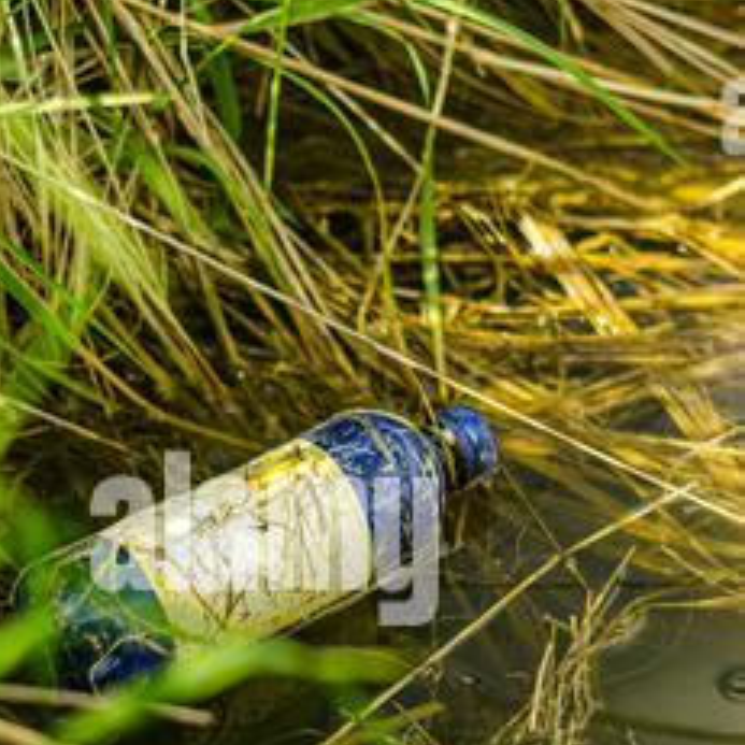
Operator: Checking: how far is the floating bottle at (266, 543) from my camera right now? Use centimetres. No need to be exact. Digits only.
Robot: 114
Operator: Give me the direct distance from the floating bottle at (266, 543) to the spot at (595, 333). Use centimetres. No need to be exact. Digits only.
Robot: 27
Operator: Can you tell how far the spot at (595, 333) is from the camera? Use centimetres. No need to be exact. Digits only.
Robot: 133
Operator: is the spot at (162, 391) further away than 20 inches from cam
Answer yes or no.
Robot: Yes
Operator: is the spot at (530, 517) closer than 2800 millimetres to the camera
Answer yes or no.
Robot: Yes
